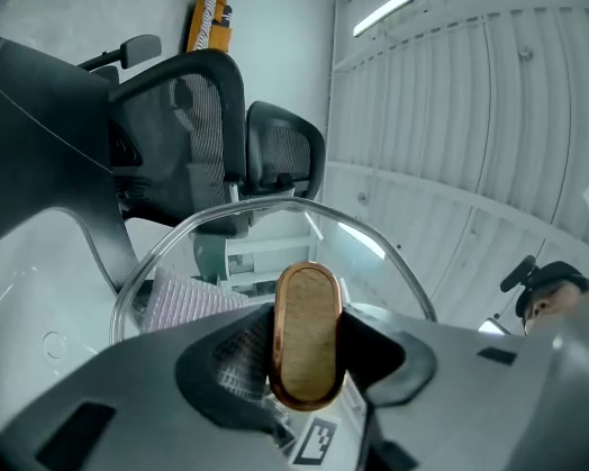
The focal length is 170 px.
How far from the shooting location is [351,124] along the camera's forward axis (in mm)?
2558

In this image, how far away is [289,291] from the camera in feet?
0.30

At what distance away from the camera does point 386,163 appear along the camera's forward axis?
79.61 inches

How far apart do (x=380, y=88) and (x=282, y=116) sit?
2703 mm

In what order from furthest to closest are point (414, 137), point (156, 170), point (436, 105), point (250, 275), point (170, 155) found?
point (250, 275) > point (414, 137) > point (436, 105) > point (156, 170) > point (170, 155)

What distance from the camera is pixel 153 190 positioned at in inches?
15.71

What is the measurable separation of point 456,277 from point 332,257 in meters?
2.63

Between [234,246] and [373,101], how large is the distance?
151.39 inches

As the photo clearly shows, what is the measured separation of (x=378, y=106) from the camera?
74.85 inches

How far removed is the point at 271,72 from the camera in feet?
7.27

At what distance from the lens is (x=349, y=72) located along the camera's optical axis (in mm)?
2249

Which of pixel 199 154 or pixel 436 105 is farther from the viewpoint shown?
pixel 436 105

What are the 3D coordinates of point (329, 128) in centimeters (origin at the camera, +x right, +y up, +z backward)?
(68.5, 211.6, -294.0)

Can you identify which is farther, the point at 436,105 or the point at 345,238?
the point at 345,238

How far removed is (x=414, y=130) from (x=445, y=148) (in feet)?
1.57

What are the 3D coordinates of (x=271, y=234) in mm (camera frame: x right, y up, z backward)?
(-539, 24, -3959)

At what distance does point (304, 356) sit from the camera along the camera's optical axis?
0.241 feet
